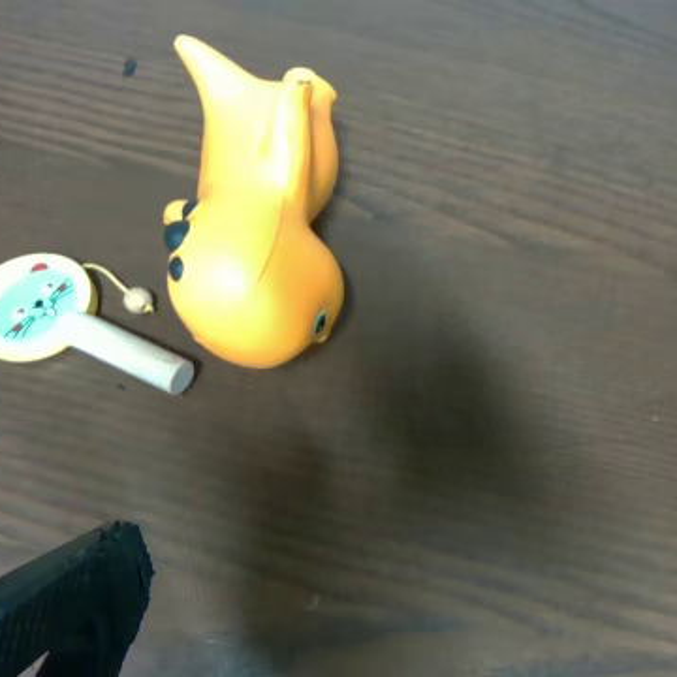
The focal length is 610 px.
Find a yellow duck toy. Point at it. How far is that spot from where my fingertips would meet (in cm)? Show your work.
Where the fingertips would meet: pixel (421, 555), depth: about 9.5 cm
Yellow duck toy: pixel (254, 269), depth: about 21.7 cm
Forward = object depth - fingertip depth = 21.7 - 9.5 = 12.2 cm
Right of the fingertips: about -6.0 cm
Down from the fingertips: about -5.8 cm
Total distance = sqrt(forward^2 + right^2 + down^2) = sqrt(12.2^2 + (-6.0)^2 + (-5.8)^2) = 14.8 cm
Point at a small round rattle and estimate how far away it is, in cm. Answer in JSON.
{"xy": [32, 301], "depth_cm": 25.7}
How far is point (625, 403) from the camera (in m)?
0.284
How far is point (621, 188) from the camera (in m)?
0.348
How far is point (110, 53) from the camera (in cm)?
34.3
